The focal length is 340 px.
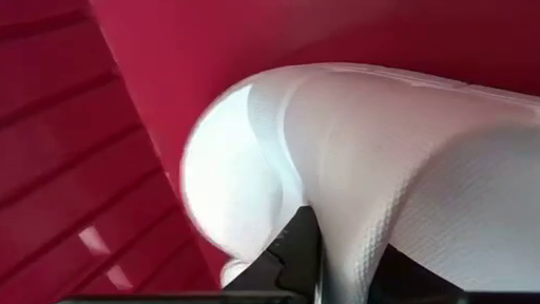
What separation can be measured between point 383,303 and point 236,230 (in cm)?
11.6

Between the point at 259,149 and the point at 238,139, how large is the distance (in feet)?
0.033

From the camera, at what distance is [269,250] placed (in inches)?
2.90

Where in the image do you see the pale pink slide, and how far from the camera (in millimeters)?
[344, 273], 77 millimeters

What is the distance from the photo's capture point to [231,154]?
15.3 centimetres

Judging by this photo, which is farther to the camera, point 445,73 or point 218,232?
point 218,232

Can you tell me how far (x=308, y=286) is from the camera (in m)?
0.059

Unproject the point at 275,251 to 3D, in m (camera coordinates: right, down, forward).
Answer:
(0.001, 0.022, 0.074)

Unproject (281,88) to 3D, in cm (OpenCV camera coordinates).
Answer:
(0.4, -2.4, 12.8)

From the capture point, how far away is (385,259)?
0.068 m

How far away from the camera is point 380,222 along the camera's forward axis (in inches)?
2.82

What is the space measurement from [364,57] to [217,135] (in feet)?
0.226

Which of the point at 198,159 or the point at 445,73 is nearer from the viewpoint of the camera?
the point at 445,73

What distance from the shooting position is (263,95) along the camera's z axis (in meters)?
0.134

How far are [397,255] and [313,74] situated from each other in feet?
0.243

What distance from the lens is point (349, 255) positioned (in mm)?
74

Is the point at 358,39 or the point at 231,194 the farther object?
the point at 231,194

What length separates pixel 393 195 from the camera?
0.072 m
